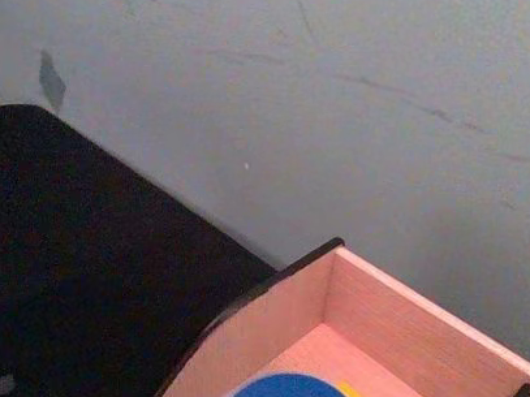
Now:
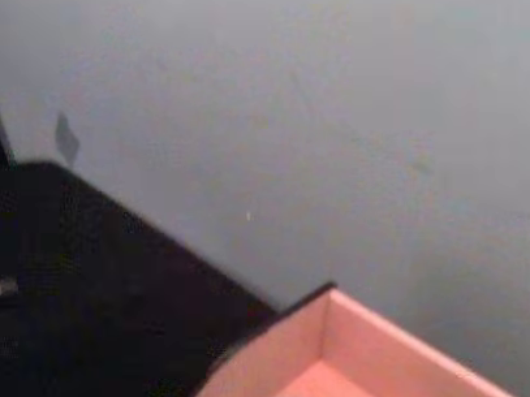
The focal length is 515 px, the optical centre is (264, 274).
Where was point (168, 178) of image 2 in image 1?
[160, 125]
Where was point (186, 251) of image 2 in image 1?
[179, 204]
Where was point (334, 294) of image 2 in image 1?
[340, 253]
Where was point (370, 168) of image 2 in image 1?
[382, 114]
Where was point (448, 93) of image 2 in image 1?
[478, 25]
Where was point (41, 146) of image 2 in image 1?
[23, 87]
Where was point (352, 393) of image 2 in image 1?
[356, 359]
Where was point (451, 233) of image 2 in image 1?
[469, 187]
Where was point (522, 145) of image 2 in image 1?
out of view
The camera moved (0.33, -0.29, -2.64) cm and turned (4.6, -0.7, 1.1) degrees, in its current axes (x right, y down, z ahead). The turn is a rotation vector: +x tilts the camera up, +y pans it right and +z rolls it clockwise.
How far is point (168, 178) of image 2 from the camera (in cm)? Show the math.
Match in image 1: (160, 125)
Lens distortion: small
With the camera's turn undone = (160, 125) rotated by (-4.6, 0.7, -1.1) degrees = (166, 171)
Disparity in y = 171 - 178 = -7 px, too small to triangulate
Estimated depth ≈ 52.9 cm
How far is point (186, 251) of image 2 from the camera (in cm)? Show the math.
Match in image 1: (179, 204)
Lens distortion: small
With the camera's turn undone = (179, 204) rotated by (-4.6, 0.7, -1.1) degrees = (185, 247)
Disparity in y = 247 - 251 = -4 px, too small to triangulate
Estimated depth ≈ 55.1 cm
